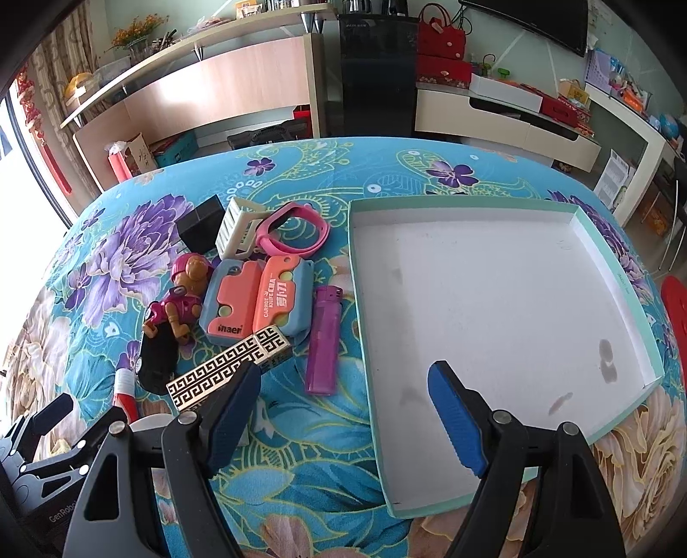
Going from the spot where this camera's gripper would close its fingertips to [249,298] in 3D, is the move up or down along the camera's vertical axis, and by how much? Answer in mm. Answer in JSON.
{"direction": "up", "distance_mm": 34}

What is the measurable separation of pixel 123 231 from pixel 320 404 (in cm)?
35.2

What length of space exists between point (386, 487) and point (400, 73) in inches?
49.92

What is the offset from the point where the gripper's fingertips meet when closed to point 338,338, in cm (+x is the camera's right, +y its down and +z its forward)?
(-0.4, -0.7, 4.9)

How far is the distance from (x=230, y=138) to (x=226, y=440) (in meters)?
1.354

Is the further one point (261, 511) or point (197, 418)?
point (261, 511)

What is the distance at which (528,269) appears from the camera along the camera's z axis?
0.681 feet

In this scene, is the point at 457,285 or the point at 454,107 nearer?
the point at 457,285

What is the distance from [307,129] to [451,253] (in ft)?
3.961

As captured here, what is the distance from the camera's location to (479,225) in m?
0.237

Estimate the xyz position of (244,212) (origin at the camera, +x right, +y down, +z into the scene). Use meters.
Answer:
(-0.076, -0.065, 0.189)

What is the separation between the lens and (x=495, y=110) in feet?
2.951

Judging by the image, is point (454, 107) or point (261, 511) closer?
point (261, 511)

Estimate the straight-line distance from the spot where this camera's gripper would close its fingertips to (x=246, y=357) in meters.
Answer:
0.059

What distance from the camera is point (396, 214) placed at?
22.4 centimetres

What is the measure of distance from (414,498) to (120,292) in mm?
325

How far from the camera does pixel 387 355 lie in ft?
0.569

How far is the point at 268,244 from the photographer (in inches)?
7.97

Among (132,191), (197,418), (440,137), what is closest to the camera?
(197,418)

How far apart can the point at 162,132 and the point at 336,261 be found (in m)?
1.682

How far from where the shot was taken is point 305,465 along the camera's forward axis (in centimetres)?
13.6

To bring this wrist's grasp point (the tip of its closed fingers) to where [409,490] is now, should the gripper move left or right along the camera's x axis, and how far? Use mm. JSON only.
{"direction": "right", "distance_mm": 40}

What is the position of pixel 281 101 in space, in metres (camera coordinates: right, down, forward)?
(-0.310, -0.996, 1.056)

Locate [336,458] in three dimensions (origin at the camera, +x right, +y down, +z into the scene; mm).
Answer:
(-4, 99, 138)

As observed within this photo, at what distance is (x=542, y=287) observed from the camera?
0.196 metres

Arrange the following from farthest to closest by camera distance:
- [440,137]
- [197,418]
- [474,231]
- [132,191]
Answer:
[440,137], [132,191], [474,231], [197,418]

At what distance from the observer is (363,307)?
0.636 ft
